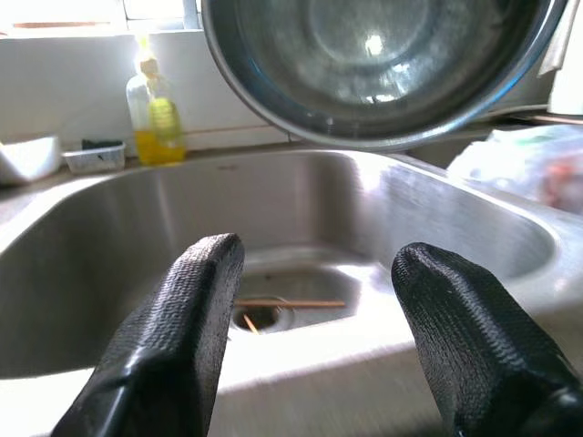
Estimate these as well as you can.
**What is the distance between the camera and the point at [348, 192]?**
Approximately 0.588 meters.

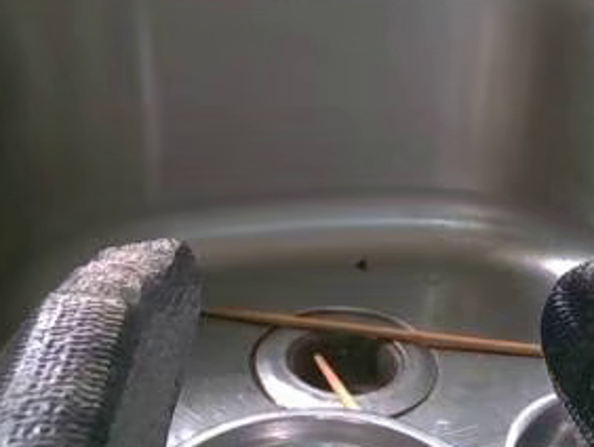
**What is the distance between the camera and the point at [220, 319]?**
Approximately 0.542 meters.

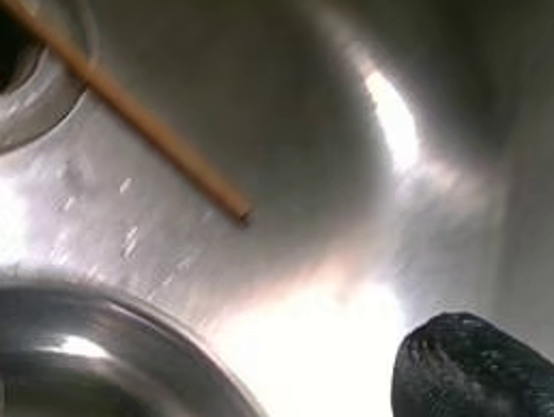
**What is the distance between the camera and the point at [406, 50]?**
Approximately 0.339 meters.

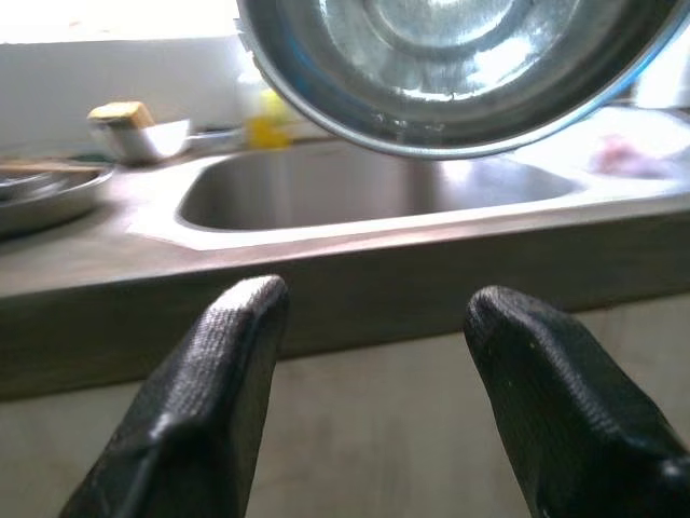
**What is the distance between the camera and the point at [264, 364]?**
Approximately 0.079 meters.

